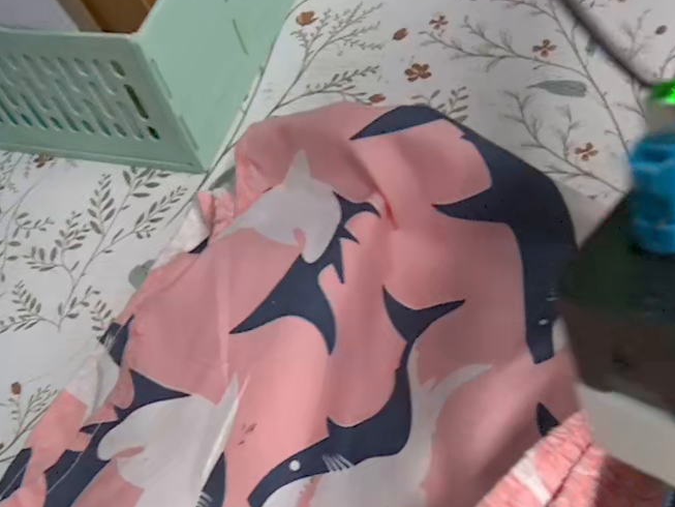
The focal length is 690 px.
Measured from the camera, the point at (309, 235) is 35.7 cm away.
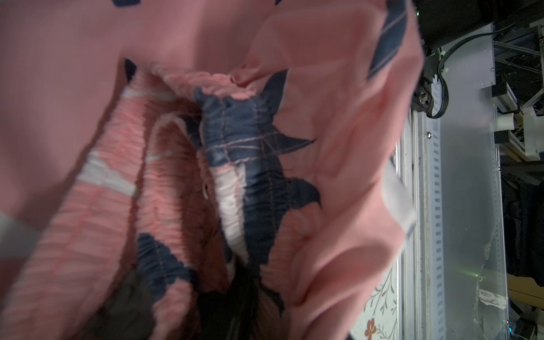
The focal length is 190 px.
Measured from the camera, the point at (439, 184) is 27.9 cm away.
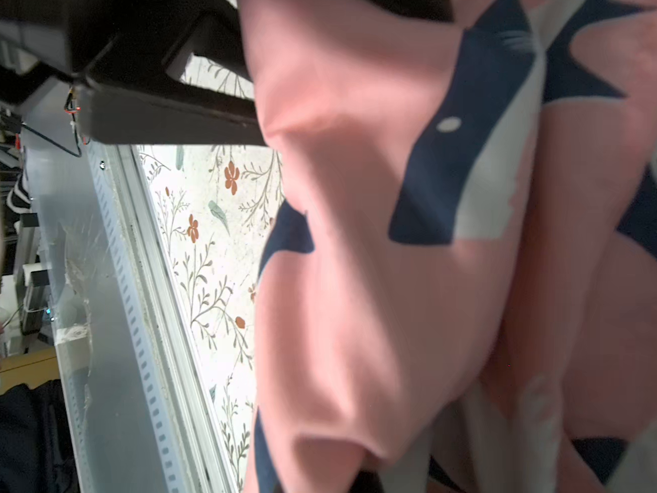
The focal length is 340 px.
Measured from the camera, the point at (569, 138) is 8.5 cm away.
